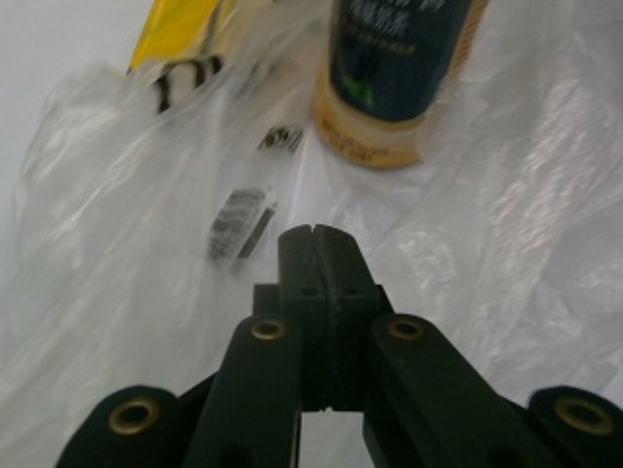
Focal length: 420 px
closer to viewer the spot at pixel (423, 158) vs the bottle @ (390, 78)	The bottle @ (390, 78).
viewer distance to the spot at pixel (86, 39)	22.8cm.
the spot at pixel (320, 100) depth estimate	18.1cm.
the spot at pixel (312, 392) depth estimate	8.1cm.
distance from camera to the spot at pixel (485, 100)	22.1cm.
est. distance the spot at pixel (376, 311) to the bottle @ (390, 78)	9.6cm.
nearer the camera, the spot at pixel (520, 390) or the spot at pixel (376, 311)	The spot at pixel (376, 311).
